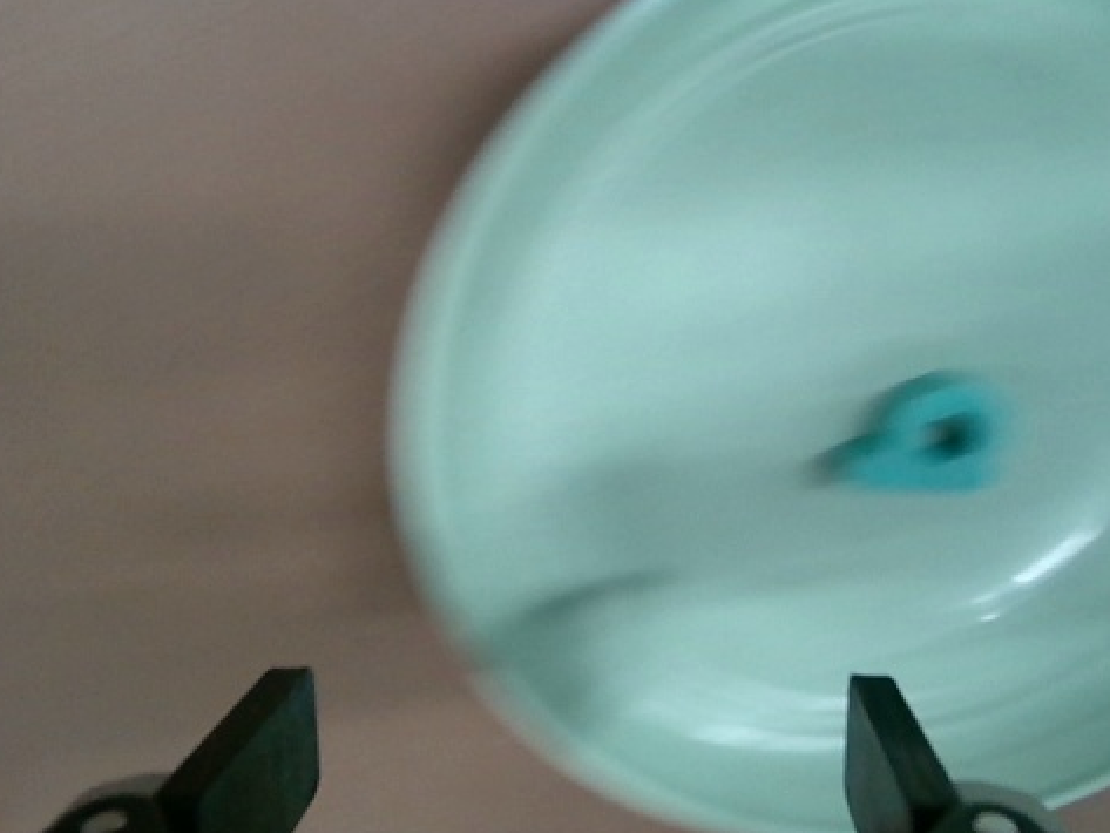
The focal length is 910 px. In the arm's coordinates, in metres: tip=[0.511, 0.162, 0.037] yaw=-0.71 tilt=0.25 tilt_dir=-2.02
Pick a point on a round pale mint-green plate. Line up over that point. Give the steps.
Round pale mint-green plate: at (667, 339)
Where the gripper would land: (586, 592)
Offset right in the picture ≈ 0.017 m
Offset up in the picture ≈ 0.055 m
Picture right, in the arm's axes = (cos(yaw), sin(yaw)) = (cos(-0.71), sin(-0.71)) = (0.758, -0.652)
Picture up, in the arm's axes = (-sin(yaw), cos(yaw)) = (0.652, 0.758)
Move = offset right * picture right + offset up * picture up = 0.017 * (0.758, -0.652) + 0.055 * (0.652, 0.758) = (0.049, 0.031) m
Goal = tip + move = (0.511, 0.162) + (0.049, 0.031) = (0.560, 0.193) m
Distance to move = sqrt(0.049^2 + 0.031^2) = 0.058 m
Lined up already (within 0.02 m)? 0.058 >= 0.02, so no
